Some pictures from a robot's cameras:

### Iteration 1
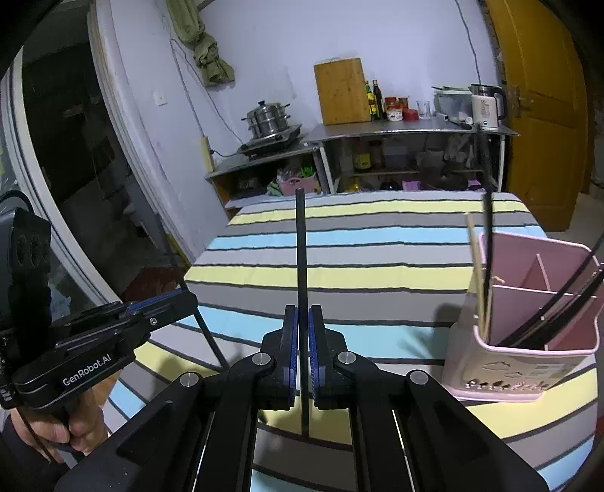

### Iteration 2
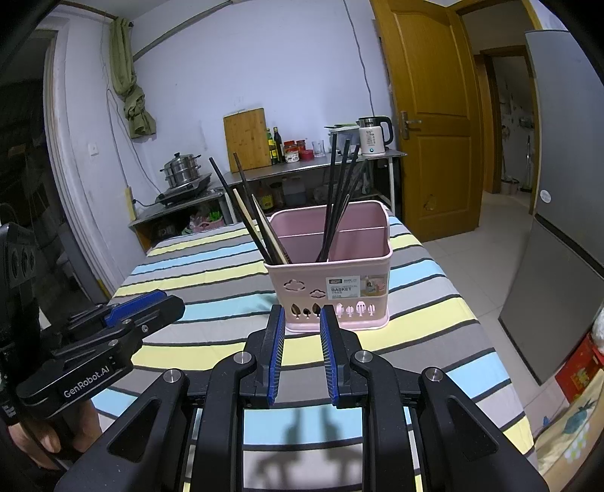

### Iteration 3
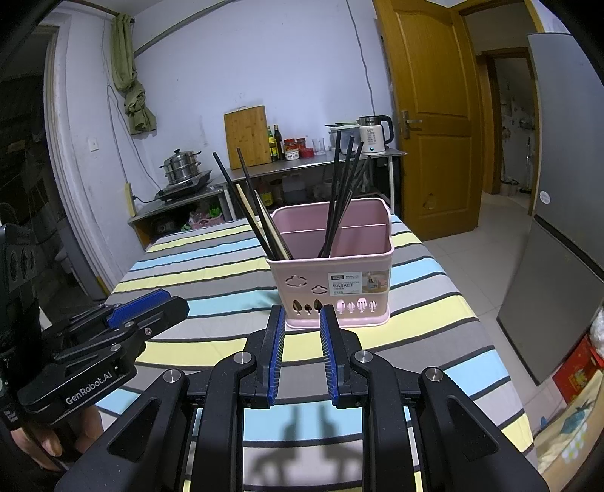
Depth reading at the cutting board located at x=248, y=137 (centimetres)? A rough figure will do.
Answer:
149 cm
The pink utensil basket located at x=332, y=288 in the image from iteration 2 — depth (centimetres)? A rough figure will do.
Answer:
27 cm
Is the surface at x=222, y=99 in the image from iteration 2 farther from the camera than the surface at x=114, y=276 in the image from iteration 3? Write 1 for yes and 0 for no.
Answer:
1
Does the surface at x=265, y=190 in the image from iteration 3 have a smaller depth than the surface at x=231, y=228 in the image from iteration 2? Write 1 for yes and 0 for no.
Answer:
0
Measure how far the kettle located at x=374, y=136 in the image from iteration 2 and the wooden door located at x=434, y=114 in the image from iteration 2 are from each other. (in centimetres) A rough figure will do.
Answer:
55 cm
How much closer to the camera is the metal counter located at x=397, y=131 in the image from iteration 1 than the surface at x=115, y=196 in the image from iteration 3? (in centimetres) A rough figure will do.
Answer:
19 cm
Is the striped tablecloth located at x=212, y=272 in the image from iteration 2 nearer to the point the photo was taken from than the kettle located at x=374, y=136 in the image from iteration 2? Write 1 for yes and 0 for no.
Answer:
1
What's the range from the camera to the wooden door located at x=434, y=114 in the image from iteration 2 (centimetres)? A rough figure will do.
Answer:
116 cm
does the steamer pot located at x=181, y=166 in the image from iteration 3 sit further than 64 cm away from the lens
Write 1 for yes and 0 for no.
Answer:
1
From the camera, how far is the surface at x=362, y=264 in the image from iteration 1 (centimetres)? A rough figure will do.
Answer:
36 cm
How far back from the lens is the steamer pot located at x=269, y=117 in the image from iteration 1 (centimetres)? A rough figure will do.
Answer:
118 cm
